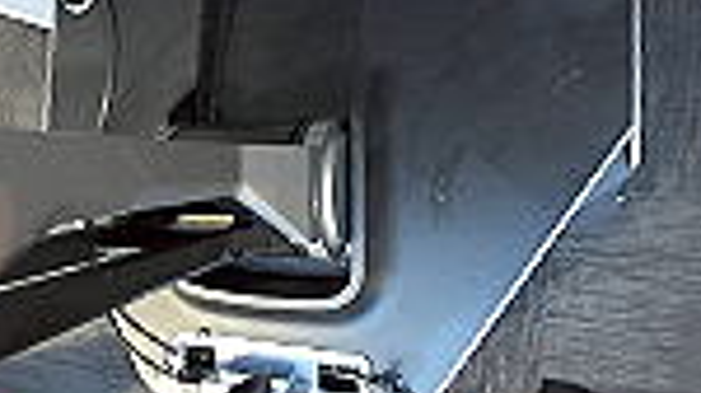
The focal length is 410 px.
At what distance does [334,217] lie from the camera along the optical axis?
0.329 m

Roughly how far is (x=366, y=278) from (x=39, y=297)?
0.285 m

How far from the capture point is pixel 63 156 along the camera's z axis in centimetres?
13.4

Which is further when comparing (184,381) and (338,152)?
(184,381)

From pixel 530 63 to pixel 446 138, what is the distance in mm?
94

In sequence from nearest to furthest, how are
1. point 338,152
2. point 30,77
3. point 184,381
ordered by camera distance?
point 338,152, point 184,381, point 30,77

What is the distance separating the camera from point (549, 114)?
35.6cm

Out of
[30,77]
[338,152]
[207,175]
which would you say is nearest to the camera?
[207,175]

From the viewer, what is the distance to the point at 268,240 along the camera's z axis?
28.0cm

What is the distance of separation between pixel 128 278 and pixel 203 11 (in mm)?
379

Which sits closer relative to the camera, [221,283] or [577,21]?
[577,21]

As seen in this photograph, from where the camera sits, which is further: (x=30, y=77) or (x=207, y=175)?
(x=30, y=77)

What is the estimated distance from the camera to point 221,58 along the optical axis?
0.472 meters

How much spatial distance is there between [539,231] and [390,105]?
0.175 m

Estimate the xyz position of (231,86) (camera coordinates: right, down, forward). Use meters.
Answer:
(-0.138, -0.127, 0.466)

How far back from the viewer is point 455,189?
1.228ft

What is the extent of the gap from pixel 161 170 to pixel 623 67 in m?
0.362

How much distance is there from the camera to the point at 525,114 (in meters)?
0.361

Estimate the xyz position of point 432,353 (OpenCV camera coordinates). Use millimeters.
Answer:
(75, 144, 375)

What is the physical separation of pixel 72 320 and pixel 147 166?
6.6 cm

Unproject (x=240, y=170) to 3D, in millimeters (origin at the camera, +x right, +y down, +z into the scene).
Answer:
(-65, -15, 239)

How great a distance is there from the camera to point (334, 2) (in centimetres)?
44.6

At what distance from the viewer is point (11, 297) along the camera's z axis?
13.4 cm
